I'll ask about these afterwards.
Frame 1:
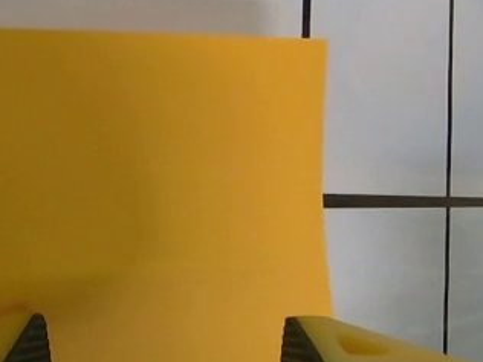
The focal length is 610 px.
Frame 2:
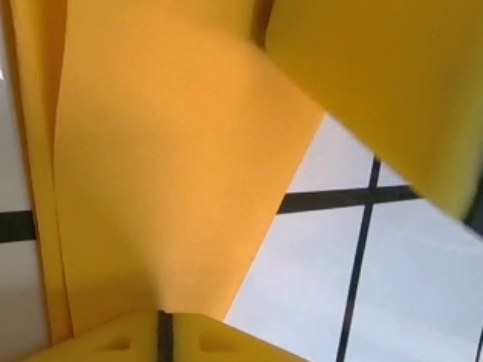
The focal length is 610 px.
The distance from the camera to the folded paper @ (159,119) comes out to 0.087 m.
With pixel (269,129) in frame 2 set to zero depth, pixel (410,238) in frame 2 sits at 0.059 m.
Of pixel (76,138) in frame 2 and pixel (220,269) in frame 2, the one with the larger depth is pixel (220,269) in frame 2.
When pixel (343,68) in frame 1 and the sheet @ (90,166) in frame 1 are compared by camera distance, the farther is pixel (343,68) in frame 1.
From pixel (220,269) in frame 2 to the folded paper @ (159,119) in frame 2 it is 0.032 m.
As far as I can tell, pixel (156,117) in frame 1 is 0.112 m from the camera.
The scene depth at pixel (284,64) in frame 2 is 0.094 m.
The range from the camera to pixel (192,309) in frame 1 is 0.124 m.
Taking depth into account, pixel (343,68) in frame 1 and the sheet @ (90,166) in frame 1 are 0.097 m apart.
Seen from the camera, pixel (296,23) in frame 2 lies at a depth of 0.092 m.
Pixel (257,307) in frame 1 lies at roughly 0.138 m from the camera.
